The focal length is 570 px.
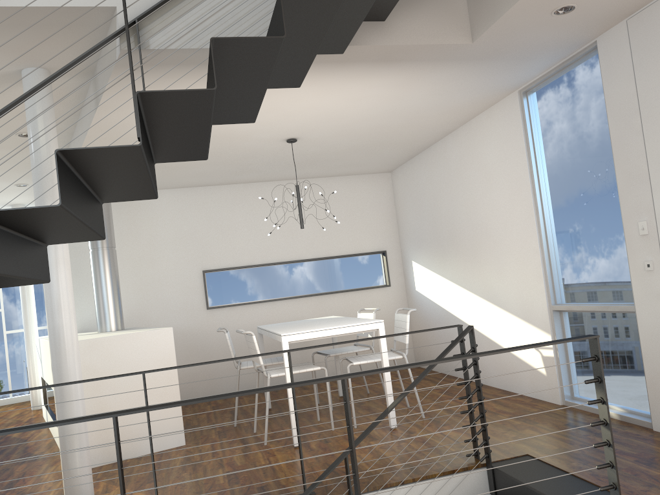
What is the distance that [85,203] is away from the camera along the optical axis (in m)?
2.12

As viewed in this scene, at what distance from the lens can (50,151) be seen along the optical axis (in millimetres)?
3203

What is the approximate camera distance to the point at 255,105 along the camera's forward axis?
253 centimetres

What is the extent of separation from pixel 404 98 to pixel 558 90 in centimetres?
98

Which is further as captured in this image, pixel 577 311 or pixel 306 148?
pixel 306 148

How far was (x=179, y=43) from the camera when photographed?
2.74m

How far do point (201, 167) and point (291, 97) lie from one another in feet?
5.92

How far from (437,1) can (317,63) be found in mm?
716

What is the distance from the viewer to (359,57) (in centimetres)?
311

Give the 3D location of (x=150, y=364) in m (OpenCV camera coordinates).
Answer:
(-1.26, 0.82, 4.00)

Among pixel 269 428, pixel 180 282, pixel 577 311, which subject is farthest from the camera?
pixel 180 282

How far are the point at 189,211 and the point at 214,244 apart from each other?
0.43m

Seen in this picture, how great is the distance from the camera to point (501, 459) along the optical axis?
2.94 metres

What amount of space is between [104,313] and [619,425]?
395 centimetres

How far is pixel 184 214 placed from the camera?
19.5 ft

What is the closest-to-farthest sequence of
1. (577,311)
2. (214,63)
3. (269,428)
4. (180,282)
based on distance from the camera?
1. (214,63)
2. (577,311)
3. (269,428)
4. (180,282)

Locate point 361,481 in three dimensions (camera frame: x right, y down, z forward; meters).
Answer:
(0.16, 1.18, 2.86)

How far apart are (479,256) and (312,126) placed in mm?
1745

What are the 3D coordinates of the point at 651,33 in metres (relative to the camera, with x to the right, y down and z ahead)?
(1.60, -1.07, 2.88)

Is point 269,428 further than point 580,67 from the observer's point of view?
Yes

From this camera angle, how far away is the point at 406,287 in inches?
252

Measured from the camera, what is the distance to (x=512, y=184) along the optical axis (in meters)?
4.20

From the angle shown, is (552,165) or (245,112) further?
(552,165)
